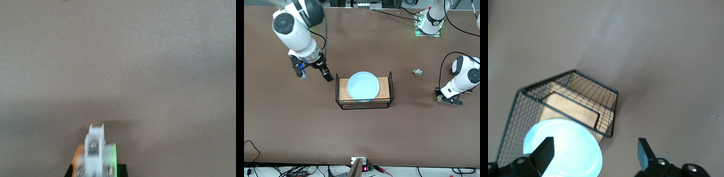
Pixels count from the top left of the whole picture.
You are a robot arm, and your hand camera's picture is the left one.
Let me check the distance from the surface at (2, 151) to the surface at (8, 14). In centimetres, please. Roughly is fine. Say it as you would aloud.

Eleven centimetres.

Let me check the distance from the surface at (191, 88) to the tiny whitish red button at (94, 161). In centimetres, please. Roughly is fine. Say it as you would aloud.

Ten centimetres.

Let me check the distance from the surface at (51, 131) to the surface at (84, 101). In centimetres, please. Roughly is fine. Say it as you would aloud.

Four centimetres.

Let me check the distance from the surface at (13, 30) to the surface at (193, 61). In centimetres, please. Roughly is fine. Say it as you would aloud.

Fourteen centimetres.

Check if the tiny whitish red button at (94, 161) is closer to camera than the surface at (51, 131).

Yes.

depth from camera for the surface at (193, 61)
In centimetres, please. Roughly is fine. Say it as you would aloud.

Sixteen centimetres.

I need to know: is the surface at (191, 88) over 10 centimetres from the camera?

Yes.

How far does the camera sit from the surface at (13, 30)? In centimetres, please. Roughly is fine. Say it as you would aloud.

Fifteen centimetres.

